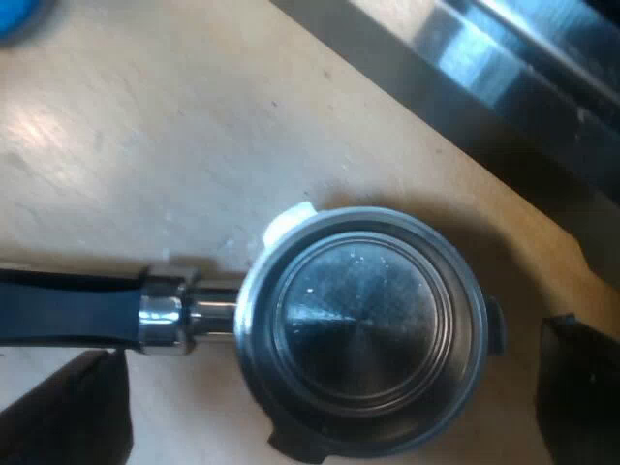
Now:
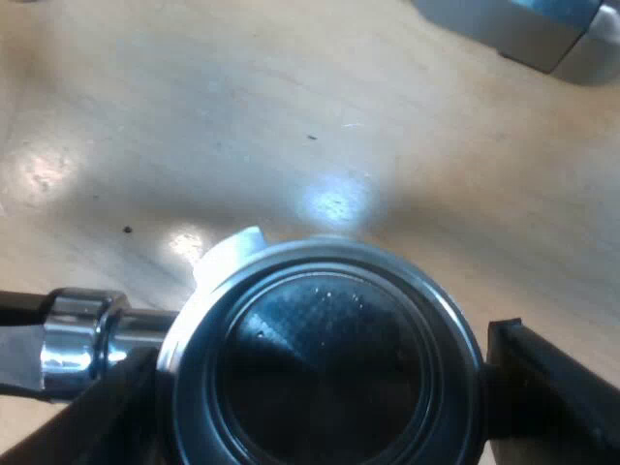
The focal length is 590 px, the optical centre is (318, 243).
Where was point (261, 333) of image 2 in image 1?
moved
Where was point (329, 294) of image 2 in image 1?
moved
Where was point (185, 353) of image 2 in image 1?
moved
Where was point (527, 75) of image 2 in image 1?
out of view
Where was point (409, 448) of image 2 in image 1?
on the gripper
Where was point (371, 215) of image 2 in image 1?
out of view
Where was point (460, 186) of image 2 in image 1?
out of view
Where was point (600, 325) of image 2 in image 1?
out of view
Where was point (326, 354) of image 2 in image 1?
moved
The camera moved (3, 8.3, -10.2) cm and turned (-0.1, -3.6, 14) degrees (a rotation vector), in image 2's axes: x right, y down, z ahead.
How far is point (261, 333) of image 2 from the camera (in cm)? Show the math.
In image 1: it moved, so can't triangulate
Depth ≈ 11.9 cm
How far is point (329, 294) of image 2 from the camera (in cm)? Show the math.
In image 1: it moved, so can't triangulate
Depth ≈ 12.0 cm
